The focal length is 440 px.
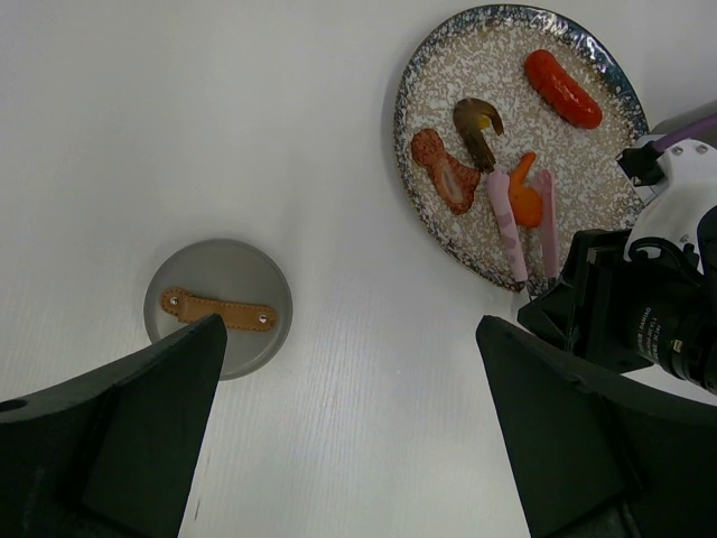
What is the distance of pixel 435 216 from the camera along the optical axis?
0.38m

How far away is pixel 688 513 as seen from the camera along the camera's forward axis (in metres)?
0.06

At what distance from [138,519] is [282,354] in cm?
25.8

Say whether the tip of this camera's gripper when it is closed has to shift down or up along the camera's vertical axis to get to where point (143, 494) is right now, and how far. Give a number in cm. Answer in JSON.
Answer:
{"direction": "down", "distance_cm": 2.9}

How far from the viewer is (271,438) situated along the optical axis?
343 mm

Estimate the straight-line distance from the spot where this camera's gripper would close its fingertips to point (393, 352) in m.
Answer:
0.23

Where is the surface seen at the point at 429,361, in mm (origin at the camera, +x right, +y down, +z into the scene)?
(60, 77, 380)

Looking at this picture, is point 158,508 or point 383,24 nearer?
point 158,508

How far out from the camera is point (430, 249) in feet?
1.27

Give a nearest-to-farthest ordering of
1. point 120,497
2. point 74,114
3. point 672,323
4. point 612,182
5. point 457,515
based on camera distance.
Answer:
point 120,497
point 672,323
point 74,114
point 457,515
point 612,182

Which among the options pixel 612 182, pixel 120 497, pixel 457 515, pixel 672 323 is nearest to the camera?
pixel 120 497

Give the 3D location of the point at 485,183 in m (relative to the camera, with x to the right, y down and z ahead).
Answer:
(0.114, -0.082, 0.398)

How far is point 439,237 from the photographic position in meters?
0.37

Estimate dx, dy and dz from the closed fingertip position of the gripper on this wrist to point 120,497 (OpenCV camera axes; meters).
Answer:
(-0.046, 0.025, -0.064)

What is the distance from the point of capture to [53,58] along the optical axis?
324 mm

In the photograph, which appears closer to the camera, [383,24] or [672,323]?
[672,323]

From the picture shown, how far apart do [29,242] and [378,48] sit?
0.32 meters

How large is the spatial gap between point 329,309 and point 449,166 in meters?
0.16

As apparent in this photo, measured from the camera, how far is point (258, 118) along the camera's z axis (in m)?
0.36

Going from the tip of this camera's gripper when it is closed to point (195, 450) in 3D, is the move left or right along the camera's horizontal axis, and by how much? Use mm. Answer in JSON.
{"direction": "left", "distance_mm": 46}

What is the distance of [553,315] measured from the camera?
13.01 inches

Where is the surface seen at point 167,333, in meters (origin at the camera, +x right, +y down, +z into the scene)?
(-0.138, 0.043, 0.312)

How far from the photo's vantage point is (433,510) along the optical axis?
371mm

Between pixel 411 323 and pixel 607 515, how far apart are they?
0.30 meters

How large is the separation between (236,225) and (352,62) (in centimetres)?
17.7

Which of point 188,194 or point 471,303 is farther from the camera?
point 471,303

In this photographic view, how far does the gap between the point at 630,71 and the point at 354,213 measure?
0.34 meters
